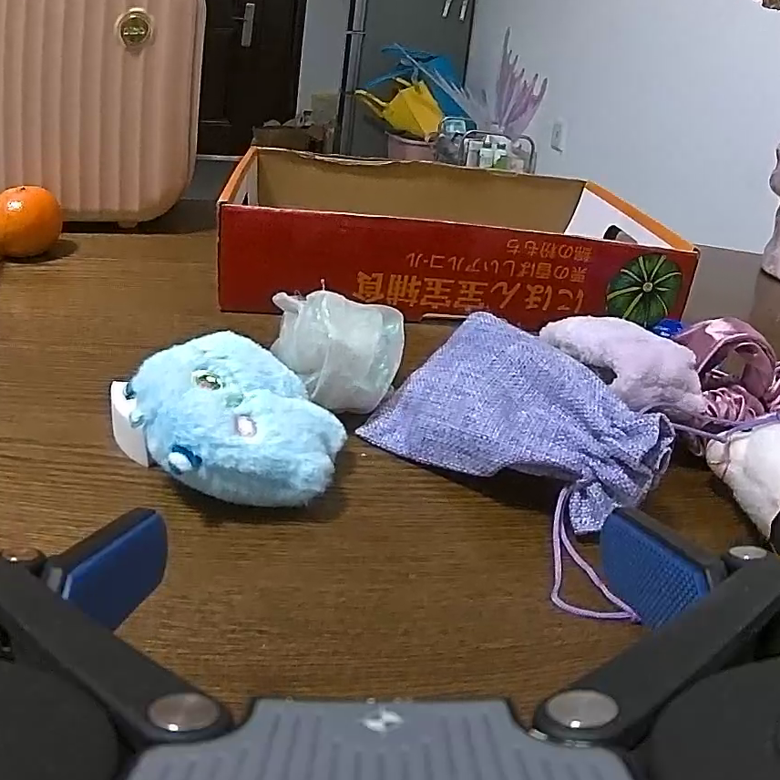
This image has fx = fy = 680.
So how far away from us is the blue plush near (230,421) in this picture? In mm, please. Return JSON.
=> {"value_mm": 242}
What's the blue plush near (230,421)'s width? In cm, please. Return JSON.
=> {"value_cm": 8.4}
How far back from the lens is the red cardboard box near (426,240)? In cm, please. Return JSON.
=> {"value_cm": 41.3}
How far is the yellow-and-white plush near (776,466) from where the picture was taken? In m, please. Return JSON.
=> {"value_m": 0.249}
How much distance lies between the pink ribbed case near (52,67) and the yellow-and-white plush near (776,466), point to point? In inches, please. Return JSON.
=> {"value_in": 22.3}
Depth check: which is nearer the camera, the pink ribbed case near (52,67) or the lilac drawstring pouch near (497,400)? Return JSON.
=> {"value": "lilac drawstring pouch"}
